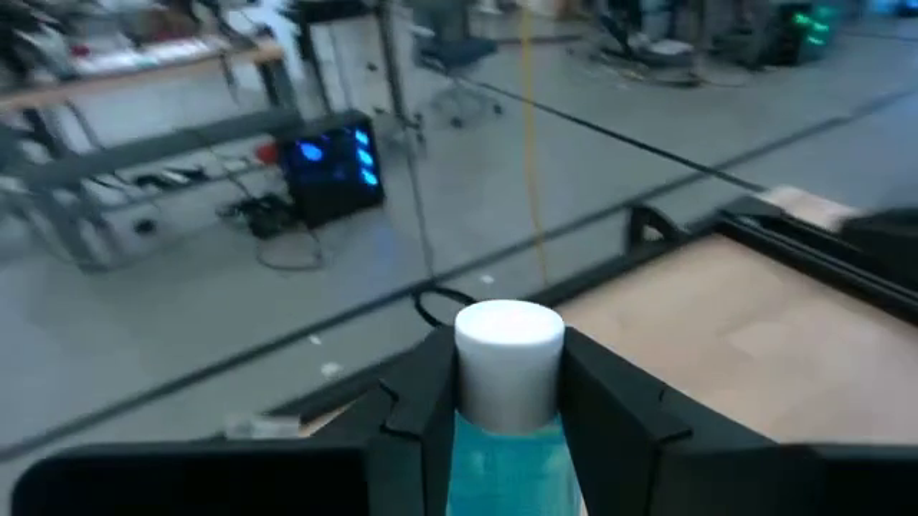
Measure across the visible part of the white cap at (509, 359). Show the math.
True span ≈ 2.9 cm
Endpoints: (509, 300), (509, 435)
Span in the image = 435 - 300 = 135 px
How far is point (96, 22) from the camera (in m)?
2.444
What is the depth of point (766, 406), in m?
0.376
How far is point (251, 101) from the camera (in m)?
2.555
